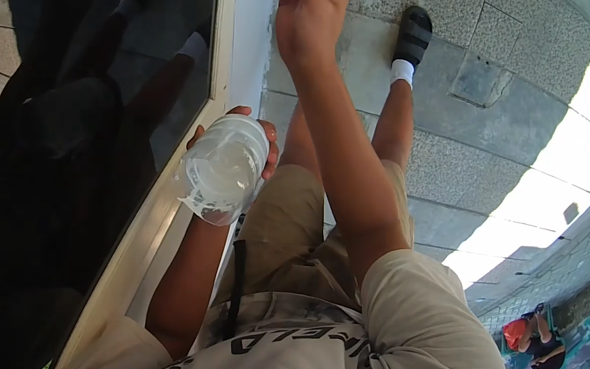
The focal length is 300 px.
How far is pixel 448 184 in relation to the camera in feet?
4.65

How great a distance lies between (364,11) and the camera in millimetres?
886

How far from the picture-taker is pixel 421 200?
4.958ft

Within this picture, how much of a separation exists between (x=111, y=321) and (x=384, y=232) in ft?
1.27

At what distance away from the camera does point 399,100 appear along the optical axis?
0.85 meters

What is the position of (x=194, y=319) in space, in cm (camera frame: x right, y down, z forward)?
(-14.8, 21.9, 42.6)

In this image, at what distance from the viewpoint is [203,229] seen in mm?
424

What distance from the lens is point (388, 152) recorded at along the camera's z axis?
734 millimetres

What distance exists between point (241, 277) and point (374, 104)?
3.009 ft

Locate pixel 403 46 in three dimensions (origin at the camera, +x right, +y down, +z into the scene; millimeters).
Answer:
(389, -445, 901)

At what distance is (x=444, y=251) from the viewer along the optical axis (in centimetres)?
186.8

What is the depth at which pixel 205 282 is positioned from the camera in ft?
1.44

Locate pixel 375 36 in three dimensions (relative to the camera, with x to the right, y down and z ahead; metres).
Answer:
(0.306, -0.503, 0.947)

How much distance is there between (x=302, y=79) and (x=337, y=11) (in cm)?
8.4

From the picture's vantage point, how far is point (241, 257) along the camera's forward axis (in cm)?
54.7
